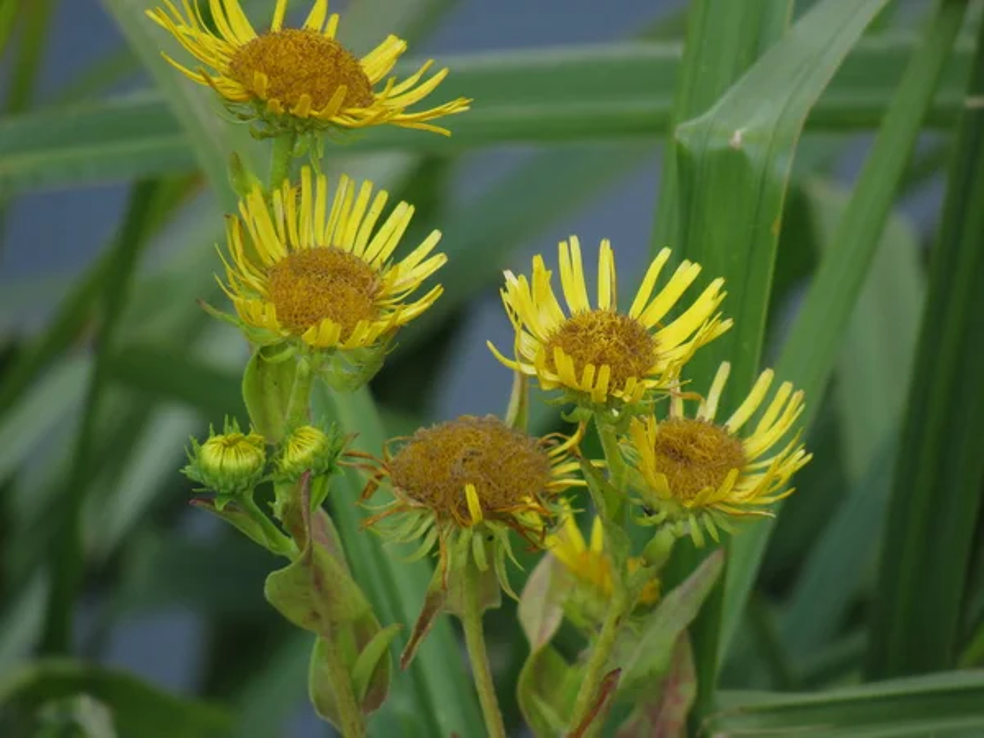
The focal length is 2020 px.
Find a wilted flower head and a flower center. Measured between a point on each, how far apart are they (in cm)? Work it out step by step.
Wilted flower head: at (474, 484), depth ≈ 26.8 cm
Flower center: at (471, 463), depth ≈ 27.0 cm
Offset across the image ≈ 0.3 cm
Depth offset = 27.0 − 26.8 = 0.2 cm
Total distance = √(offset across the image² + depth offset²) = √(0.3² + 0.2²) = 0.4 cm
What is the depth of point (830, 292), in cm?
36.5
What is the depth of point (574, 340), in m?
0.273
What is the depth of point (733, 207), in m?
0.335
